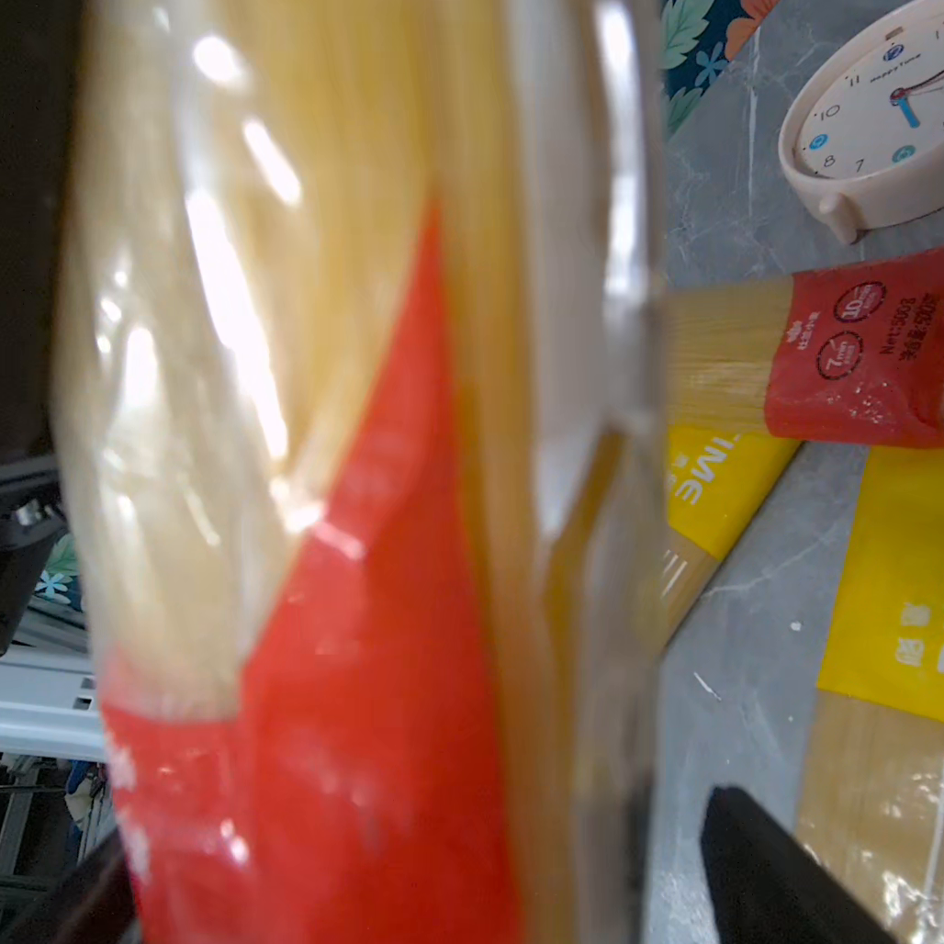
the red-ended packet seen at (835,356) left/right of gripper	right
forward distance from the fingertips along the gripper's axis to the red-ended packet seen at (835,356)	20 cm
